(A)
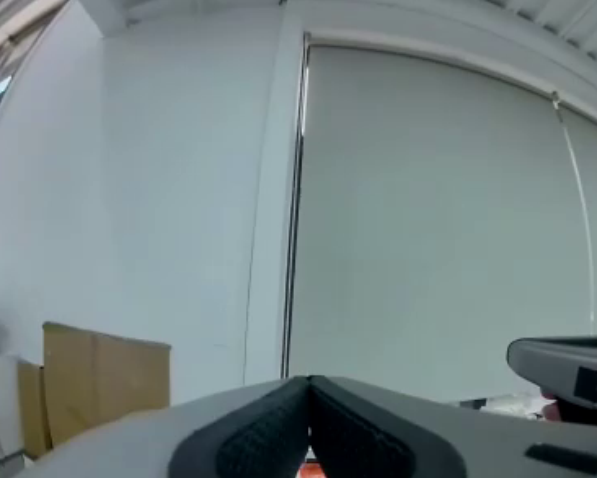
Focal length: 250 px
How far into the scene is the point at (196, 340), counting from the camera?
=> It's about 28.9 inches away.
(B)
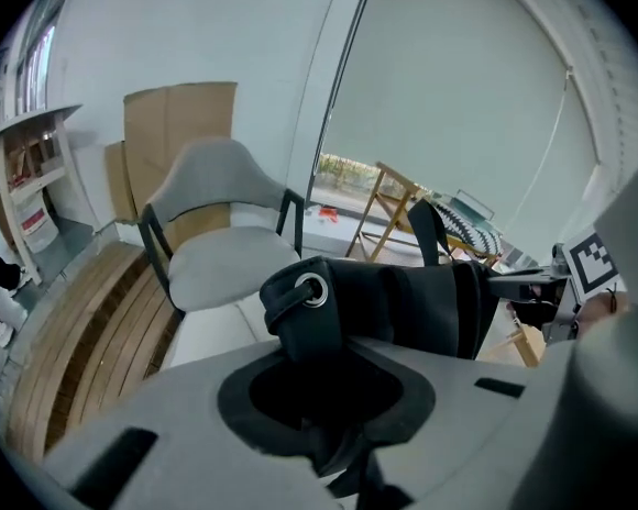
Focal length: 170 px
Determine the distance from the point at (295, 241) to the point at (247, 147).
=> Roughly 17.3 inches in a straight line.
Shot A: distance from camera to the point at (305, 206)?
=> Somewhere near 39.7 inches.
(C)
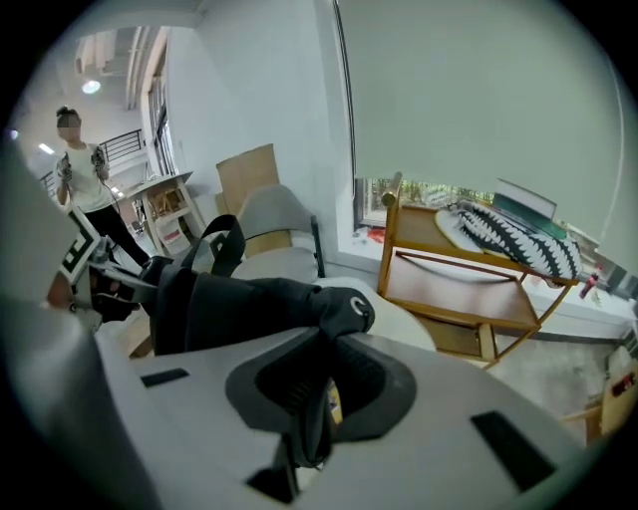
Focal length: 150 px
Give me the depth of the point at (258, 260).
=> It's roughly 30.9 inches from the lens.
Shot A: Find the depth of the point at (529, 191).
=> 39.3 inches or so.
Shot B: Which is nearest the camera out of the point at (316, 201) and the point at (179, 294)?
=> The point at (179, 294).
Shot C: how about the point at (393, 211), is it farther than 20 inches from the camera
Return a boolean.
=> False
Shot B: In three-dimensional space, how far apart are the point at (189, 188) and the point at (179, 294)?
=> Straight line: 15.5 inches.
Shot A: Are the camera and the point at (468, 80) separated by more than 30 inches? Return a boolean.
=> True
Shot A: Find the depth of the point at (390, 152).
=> It's roughly 41.3 inches from the lens.
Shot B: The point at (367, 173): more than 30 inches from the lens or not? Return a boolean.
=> True
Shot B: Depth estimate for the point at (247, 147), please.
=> 22.9 inches.
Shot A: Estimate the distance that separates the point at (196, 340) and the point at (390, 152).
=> 42.8 inches or so.
